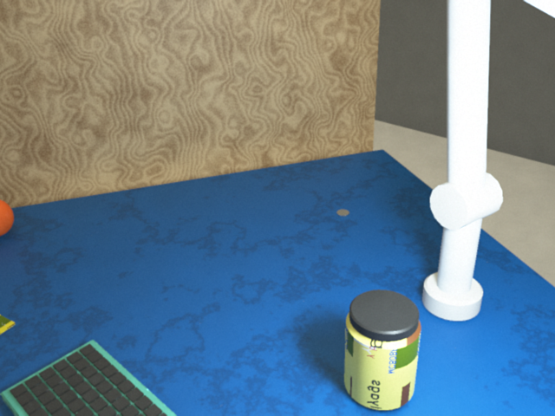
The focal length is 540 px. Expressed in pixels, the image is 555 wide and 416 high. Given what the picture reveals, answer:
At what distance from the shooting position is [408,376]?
2.031 feet

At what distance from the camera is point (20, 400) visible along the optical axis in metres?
0.646

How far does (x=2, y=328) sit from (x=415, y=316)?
23.32 inches

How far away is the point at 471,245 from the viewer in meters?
0.728

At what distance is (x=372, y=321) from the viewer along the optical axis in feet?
1.960

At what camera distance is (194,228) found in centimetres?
102.5

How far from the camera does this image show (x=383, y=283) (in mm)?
853

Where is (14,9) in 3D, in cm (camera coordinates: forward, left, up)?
(103.1, 50.9, 38.5)

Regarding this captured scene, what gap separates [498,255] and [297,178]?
17.97 inches

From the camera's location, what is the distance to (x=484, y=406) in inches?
25.18

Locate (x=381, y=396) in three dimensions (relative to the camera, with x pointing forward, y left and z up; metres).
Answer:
(0.622, -0.119, -0.215)

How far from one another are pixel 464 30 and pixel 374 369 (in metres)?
0.395

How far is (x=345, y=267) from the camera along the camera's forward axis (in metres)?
0.895

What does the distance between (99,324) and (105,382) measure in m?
0.139

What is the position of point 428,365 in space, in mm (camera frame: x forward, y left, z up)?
(699, -194, -202)

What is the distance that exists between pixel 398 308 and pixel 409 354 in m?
0.052

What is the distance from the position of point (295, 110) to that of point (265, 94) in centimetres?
8.5

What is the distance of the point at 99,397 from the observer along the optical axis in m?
0.650
